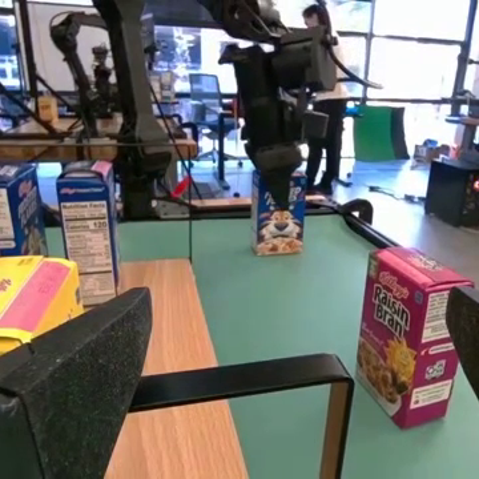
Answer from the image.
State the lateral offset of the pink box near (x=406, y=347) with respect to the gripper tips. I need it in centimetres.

right 9.0 centimetres

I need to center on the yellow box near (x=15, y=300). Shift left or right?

left

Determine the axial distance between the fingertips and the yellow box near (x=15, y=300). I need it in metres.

0.041 metres

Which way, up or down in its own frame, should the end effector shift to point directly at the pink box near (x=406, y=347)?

down

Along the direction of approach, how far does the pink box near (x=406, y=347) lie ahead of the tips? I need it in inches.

6.8 inches

